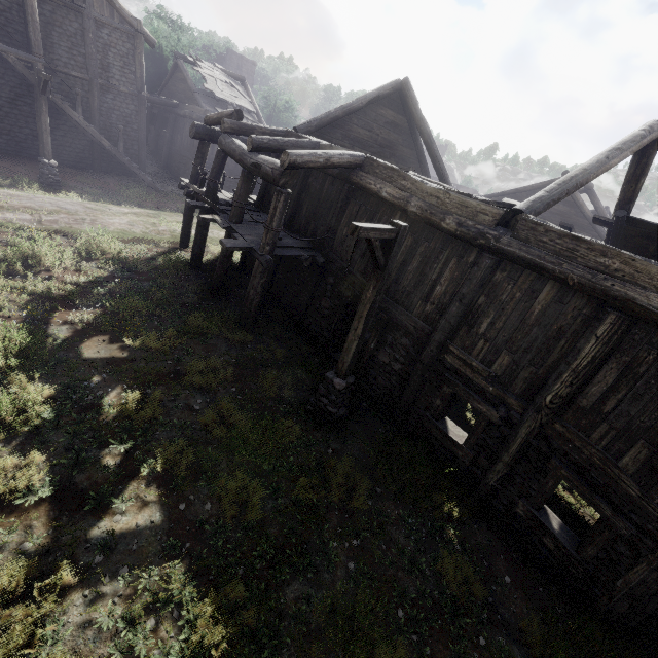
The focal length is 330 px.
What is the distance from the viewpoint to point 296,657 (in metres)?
4.15

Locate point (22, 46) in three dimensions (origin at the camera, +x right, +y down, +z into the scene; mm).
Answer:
(-15085, -13872, 16172)

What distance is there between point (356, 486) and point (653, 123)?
1101 cm

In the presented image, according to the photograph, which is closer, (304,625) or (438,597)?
(304,625)

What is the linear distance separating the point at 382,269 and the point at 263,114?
42495mm

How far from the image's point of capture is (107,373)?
287 inches

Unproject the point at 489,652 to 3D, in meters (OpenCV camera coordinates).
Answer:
(2.35, 4.73, 4.81)

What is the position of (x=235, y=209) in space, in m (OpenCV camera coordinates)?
(-2.95, -3.80, 10.44)

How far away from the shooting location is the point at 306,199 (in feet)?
36.7

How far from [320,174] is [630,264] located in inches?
332

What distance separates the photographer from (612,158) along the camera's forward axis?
7.48m

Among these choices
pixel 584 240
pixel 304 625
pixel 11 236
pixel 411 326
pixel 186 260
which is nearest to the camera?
pixel 304 625

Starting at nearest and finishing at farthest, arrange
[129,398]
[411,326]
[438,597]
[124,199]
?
1. [438,597]
2. [129,398]
3. [411,326]
4. [124,199]

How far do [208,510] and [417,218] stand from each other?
7511 millimetres

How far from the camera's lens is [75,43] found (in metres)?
17.3

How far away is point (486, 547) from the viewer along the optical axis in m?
6.22

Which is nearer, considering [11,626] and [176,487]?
[11,626]

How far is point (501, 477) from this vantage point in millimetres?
6680

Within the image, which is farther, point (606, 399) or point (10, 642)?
point (606, 399)

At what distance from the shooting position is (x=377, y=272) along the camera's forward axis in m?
6.42

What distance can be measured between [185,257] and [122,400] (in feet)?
28.8

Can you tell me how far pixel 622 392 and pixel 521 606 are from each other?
3.94 m

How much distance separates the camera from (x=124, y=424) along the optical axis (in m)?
6.34
